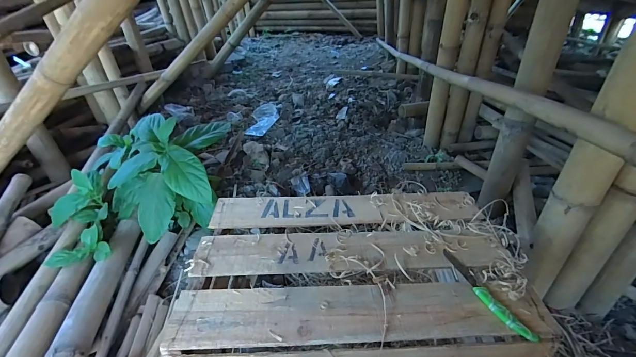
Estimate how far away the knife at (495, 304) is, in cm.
48.9
